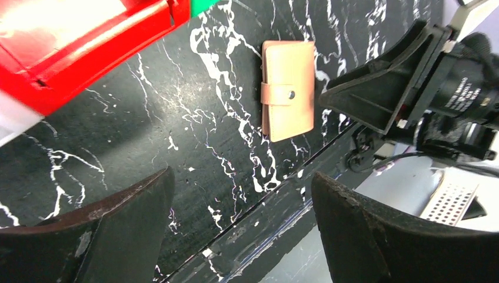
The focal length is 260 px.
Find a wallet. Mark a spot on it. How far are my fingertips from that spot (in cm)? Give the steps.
Where the fingertips would meet: at (240, 174), depth ≈ 14.9 cm
Wallet: at (288, 66), depth ≈ 27.3 cm
Ahead = object depth - fingertip depth = 27.3 - 14.9 = 12.4 cm
Right of the fingertips ≈ 4.9 cm
Down from the fingertips ≈ -10.1 cm
Distance = sqrt(ahead^2 + right^2 + down^2) = sqrt(12.4^2 + 4.9^2 + (-10.1)^2) = 16.7 cm
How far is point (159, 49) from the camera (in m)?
0.213
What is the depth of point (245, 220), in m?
0.329
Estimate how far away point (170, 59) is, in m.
0.221
